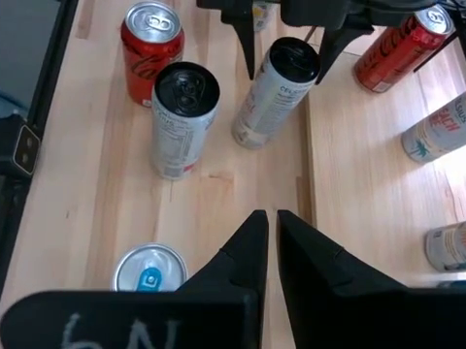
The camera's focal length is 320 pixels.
If you edit the photo so the red can seen at (408, 43) and the blue-lidded can seen at (150, 270) trade places, would the blue-lidded can seen at (150, 270) then be on the left or right of the red can seen at (408, 43)?
=> Right
In which direction, leftward or rightward from the camera, would a sideways sweep of the blue-lidded can seen at (150, 270) bring it into contact with the red can seen at (408, 43)?
=> Rightward
Should the photographer's focus distance for the red can seen at (408, 43) be set nearer or farther compared with that for the blue-lidded can seen at (150, 270)?
=> Farther
If a sonar at the camera pinged, whose echo would come back first, the red can seen at (408, 43) or the black-topped can seen at (185, 88)?
=> The black-topped can
